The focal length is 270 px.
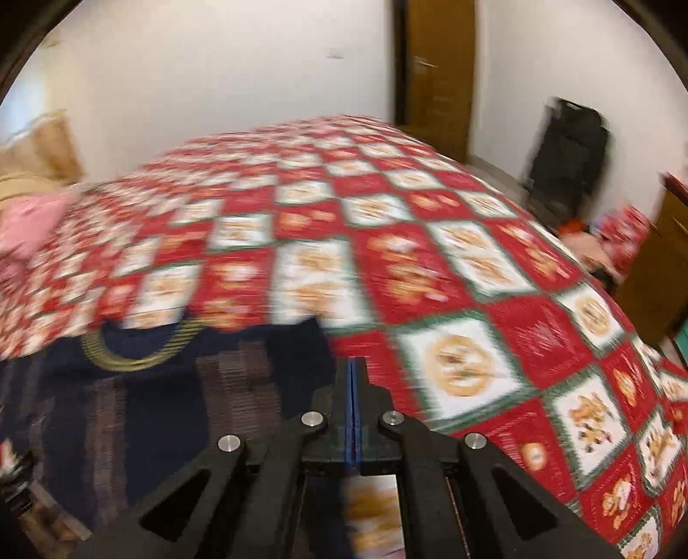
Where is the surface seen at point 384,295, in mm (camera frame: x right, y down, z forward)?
(37, 14, 240)

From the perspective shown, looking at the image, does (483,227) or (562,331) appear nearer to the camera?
(562,331)

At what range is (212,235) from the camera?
0.335m

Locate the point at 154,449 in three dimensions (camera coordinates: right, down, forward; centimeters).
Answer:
(-13.2, 11.4, 11.9)

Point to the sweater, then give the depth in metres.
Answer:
[149, 399], 0.144 metres

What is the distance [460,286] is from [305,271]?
157 mm

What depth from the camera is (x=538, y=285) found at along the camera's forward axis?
237mm

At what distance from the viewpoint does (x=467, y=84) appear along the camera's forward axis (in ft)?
5.274

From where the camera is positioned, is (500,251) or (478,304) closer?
(478,304)

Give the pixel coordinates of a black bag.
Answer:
(563, 158)

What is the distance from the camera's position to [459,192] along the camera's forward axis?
0.399 m

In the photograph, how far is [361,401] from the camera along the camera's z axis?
3.54 inches

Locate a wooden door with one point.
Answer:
(435, 71)

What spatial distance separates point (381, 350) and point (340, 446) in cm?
13.4

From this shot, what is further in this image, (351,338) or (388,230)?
(388,230)

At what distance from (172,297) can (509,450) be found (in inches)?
13.83

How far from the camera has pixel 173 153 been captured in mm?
936

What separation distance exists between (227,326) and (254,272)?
0.073m

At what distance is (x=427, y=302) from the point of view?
9.08 inches

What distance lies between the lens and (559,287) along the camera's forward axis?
232 mm
